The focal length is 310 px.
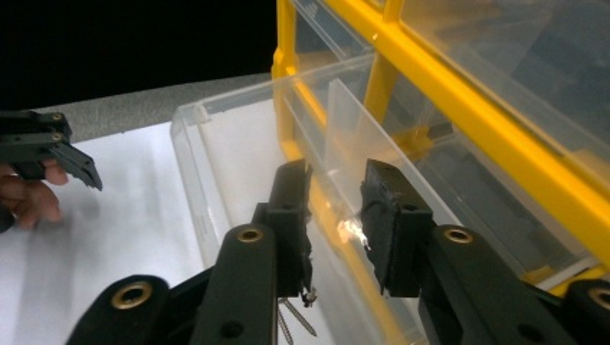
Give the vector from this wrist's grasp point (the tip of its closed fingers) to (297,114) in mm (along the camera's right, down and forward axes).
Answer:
(-13, -37, 50)

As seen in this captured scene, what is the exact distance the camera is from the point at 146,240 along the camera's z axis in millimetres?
301

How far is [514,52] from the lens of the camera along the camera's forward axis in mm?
97

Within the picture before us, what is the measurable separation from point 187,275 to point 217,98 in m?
0.206

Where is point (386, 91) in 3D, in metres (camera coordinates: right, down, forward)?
(0.044, -0.044, 0.168)

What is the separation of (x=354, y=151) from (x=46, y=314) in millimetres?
289

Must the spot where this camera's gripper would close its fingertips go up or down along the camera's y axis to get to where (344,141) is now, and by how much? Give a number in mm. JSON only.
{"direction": "up", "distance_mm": 22}

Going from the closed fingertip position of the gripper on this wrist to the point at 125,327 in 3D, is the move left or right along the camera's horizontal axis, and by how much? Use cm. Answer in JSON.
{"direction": "left", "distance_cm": 3.8}

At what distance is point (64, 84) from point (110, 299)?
1.413 metres

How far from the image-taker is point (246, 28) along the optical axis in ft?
3.963

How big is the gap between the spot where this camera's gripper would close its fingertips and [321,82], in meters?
0.064

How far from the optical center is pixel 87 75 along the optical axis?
44.70 inches

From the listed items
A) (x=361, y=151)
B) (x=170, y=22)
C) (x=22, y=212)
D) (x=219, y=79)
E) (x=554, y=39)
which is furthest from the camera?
(x=219, y=79)

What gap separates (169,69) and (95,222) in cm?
106.7

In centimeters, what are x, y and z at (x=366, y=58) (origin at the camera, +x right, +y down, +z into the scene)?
(3.0, -5.6, 15.4)

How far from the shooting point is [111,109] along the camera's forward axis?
128.2 cm

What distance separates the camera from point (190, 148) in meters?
0.121

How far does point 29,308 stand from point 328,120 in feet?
0.967

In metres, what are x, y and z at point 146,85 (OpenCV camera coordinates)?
(-0.635, -0.347, 1.247)

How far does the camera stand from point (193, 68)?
1.256m

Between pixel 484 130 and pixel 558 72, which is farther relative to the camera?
pixel 484 130

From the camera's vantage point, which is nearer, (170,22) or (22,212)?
(22,212)

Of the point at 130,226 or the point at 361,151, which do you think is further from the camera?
the point at 130,226

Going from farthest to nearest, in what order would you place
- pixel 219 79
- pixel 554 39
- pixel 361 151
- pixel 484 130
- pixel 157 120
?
pixel 219 79 → pixel 157 120 → pixel 361 151 → pixel 484 130 → pixel 554 39

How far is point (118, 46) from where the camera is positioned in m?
1.091

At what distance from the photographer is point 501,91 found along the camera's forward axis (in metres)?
0.104

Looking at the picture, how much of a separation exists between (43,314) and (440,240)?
0.326m
